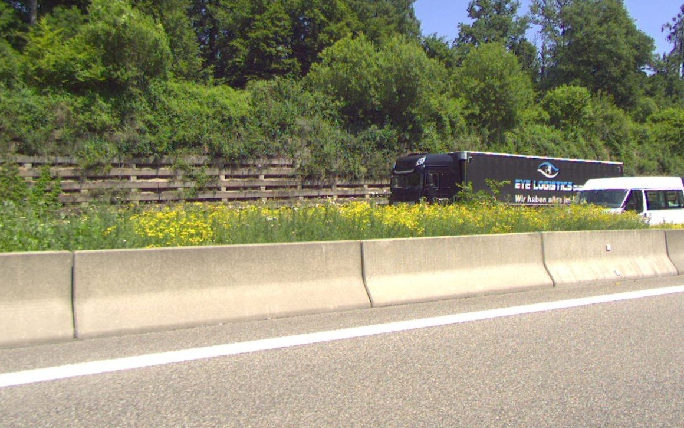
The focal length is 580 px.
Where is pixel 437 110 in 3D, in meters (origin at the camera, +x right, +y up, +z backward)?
(6.55, 6.96, -40.71)

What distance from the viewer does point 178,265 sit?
20.1 ft

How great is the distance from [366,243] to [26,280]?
13.2ft

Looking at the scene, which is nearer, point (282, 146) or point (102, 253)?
point (102, 253)

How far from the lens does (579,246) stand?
1009 centimetres

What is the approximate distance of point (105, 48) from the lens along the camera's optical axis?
28.0 m

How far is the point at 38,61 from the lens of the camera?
25.8 meters

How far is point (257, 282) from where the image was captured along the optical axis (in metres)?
6.61

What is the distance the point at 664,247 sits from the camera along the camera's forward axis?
1153cm

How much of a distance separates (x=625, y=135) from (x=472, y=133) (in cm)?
1992

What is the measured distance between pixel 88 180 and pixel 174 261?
76.1ft

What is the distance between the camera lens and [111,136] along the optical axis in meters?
27.9

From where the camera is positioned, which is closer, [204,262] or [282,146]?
[204,262]

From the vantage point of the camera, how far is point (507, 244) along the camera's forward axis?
912cm

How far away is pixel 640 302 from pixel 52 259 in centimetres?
733

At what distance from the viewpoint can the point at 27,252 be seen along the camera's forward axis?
5265mm

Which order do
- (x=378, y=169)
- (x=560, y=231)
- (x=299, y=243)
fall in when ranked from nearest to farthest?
(x=299, y=243)
(x=560, y=231)
(x=378, y=169)

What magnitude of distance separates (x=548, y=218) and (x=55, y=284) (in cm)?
796

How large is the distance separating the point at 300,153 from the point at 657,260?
24347 mm

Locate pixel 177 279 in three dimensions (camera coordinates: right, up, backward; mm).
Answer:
(-1763, -671, -6110)

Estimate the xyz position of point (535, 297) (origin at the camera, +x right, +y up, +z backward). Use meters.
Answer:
(2.62, -1.08, -8.25)

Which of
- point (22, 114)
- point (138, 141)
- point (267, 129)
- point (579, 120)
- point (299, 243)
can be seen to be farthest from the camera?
point (579, 120)

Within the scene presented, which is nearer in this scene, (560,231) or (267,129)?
(560,231)
